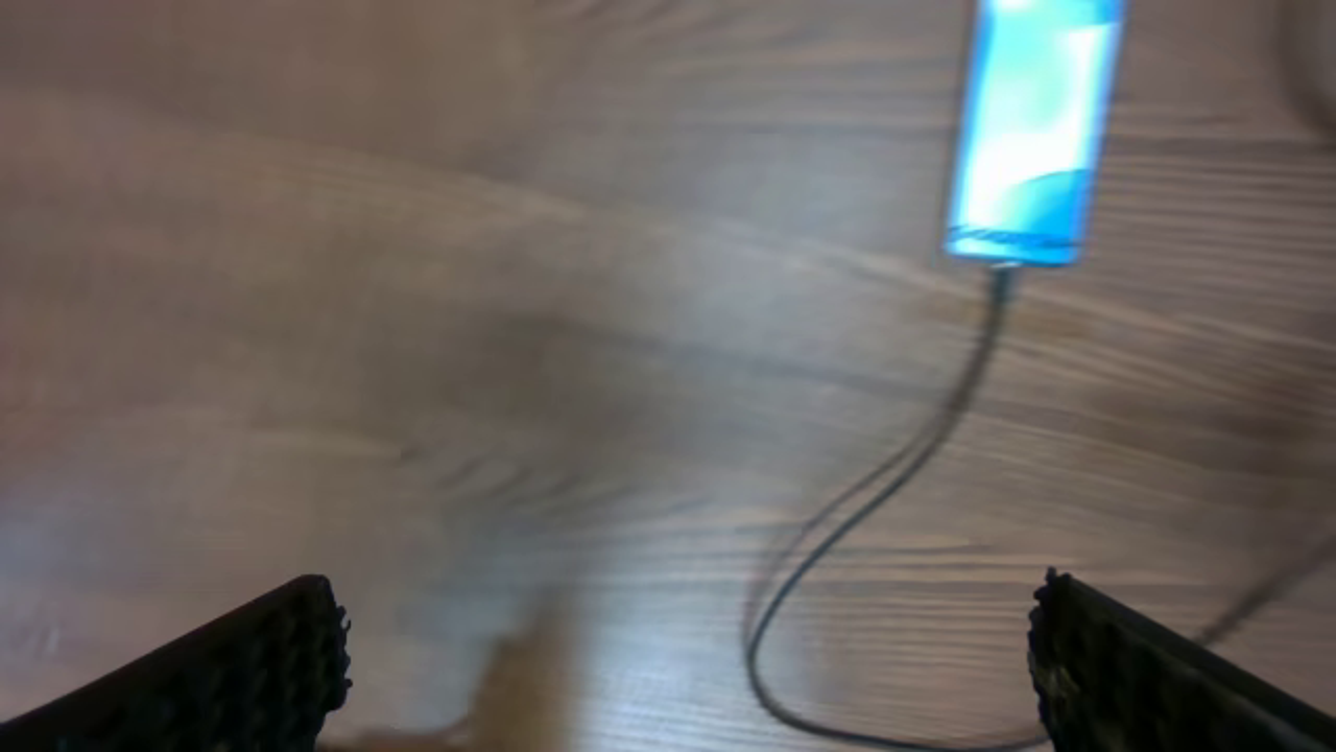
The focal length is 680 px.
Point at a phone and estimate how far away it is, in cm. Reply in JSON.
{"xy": [1046, 40], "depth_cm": 38.4}
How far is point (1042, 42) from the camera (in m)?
0.38
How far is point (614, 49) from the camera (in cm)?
38.5
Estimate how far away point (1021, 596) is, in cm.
42.7
